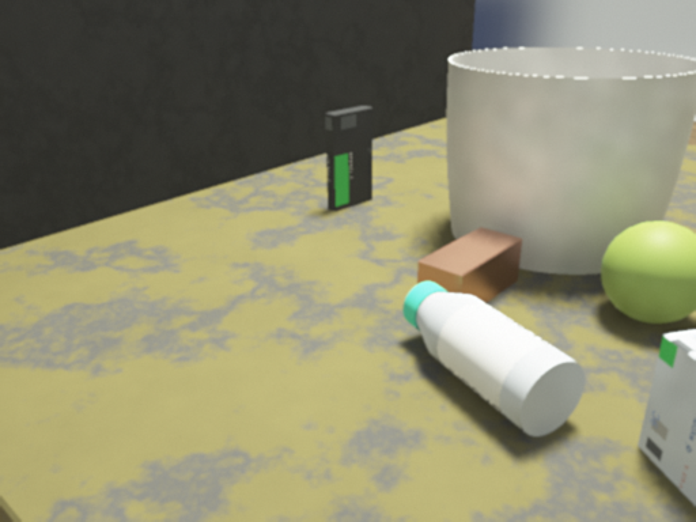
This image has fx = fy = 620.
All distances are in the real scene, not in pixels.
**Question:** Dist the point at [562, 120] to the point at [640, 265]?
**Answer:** roughly 0.114 m

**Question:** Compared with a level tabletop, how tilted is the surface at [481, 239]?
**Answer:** roughly 0 degrees

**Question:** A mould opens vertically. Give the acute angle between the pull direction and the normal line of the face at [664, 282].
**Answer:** roughly 76 degrees

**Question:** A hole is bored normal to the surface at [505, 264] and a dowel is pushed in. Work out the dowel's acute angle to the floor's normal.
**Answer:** roughly 90 degrees

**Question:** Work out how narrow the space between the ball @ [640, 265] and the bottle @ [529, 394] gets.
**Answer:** roughly 0.090 m

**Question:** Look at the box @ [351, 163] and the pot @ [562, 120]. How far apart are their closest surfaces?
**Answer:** roughly 0.086 m

